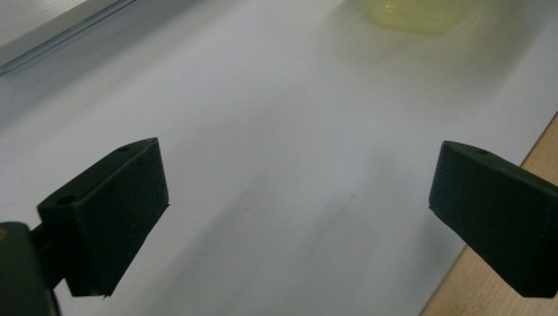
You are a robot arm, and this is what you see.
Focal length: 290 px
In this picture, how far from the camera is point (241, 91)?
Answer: I'd estimate 15.9 centimeters.
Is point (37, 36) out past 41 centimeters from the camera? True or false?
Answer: False
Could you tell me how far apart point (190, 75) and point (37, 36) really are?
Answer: 10.1 centimeters or so.
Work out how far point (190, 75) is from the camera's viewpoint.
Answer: That's 16.8 centimeters.
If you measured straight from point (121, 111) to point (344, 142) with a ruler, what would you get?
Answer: They're about 12.2 centimeters apart.
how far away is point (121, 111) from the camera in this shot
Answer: Its depth is about 15.8 centimeters.
